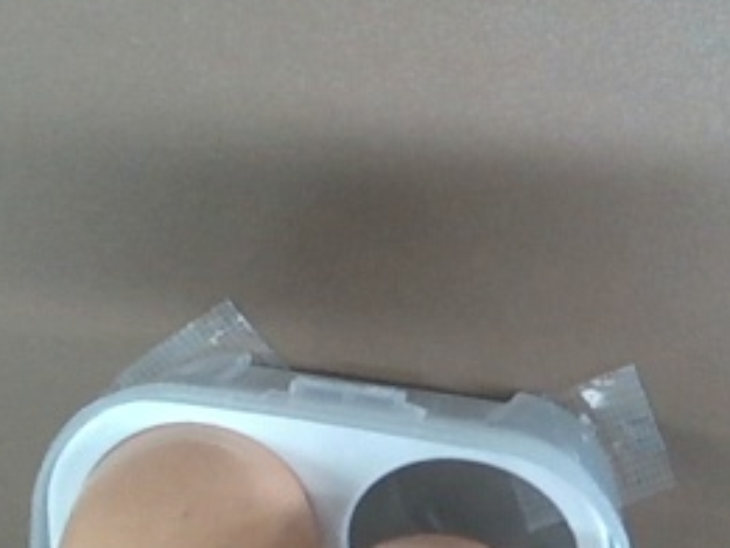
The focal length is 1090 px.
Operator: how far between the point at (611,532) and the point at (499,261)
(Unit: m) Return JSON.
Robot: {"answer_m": 0.055}
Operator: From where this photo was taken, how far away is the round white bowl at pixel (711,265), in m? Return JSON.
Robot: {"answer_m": null}
